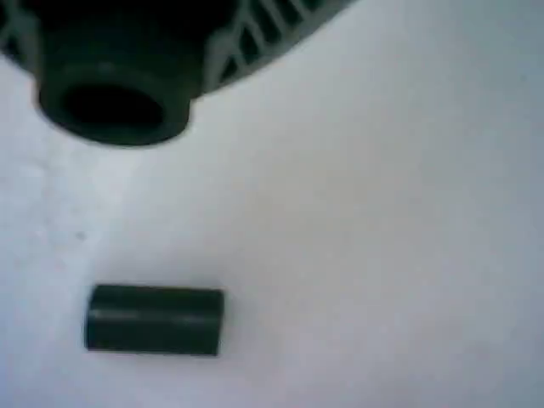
(1) From the viewpoint of this shot, is the point at <420, 303> under 40 cm away? True or false?
Solution: True.
(2) Let me know the depth of the point at <37, 242>.
Solution: 23.2 cm.
(3) Tell me whether the point at <28, 349> is closer to the camera than the point at <268, 129>. True or false?
Solution: True.
(4) Estimate the distance from the camera to the point at <348, 189>.
Solution: 26.0 cm.
